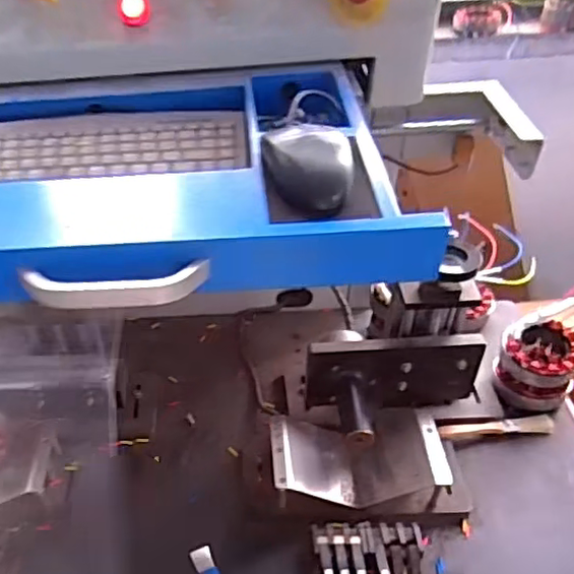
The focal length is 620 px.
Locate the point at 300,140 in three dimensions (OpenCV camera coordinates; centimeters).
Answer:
(0.6, -10.8, 50.6)

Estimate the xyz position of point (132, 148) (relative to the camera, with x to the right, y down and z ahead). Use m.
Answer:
(-0.147, -0.126, 0.593)

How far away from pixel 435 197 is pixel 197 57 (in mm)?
1043

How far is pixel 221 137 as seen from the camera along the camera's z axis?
0.607 m

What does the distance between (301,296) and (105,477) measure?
393 millimetres

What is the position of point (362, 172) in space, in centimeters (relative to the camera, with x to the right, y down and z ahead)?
(5.3, -8.4, 51.5)

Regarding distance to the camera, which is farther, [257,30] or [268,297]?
[268,297]

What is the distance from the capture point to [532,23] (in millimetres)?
1414

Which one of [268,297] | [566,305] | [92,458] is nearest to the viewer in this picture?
[92,458]

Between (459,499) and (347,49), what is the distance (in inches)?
18.96

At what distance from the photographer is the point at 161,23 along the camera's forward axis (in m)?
0.662

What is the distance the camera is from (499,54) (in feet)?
4.657

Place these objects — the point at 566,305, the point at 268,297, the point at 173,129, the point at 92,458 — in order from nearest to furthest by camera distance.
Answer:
the point at 173,129 → the point at 92,458 → the point at 566,305 → the point at 268,297

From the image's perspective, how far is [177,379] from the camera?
827mm

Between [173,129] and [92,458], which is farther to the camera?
[92,458]

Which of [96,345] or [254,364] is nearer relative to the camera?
[96,345]

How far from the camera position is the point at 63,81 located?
669 mm

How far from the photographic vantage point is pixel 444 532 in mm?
672

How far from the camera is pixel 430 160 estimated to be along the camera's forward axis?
0.812 metres

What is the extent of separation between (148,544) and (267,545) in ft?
0.464

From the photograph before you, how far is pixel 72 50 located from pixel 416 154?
0.413m

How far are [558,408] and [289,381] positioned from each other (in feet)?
1.073

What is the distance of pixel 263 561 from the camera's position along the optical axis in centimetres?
64.0
